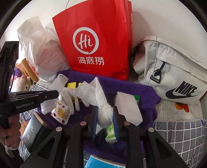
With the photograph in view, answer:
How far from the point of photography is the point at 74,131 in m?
0.061

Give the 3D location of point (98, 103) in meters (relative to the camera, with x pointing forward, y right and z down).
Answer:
(0.126, -0.011, 0.026)

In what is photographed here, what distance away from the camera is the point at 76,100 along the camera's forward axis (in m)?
0.210

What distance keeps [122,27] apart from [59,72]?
283 millimetres

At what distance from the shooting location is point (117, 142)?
0.497 feet

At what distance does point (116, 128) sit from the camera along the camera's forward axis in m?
0.074

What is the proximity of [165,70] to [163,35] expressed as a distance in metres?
0.152

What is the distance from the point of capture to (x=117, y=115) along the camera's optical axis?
91 millimetres

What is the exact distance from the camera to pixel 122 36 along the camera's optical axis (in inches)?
5.92

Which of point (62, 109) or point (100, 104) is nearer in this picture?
point (100, 104)

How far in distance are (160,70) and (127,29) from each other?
133 millimetres

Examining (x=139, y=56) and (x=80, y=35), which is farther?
(x=139, y=56)

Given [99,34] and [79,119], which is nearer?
[99,34]

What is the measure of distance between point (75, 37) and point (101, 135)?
0.265m

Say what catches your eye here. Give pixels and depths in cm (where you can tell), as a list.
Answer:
- purple towel [145, 93]: 21.0 cm
- orange-print sachet [61, 111]: 18.6 cm
- crumpled white tissue cloth [95, 93]: 13.4 cm
- dark booklet [32, 132]
- blue packet [103, 161]
- grey Nike bag [172, 72]: 15.0 cm

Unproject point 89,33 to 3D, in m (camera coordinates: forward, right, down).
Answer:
(0.164, -0.041, -0.138)

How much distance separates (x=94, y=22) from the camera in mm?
137

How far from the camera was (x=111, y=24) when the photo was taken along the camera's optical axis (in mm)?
135
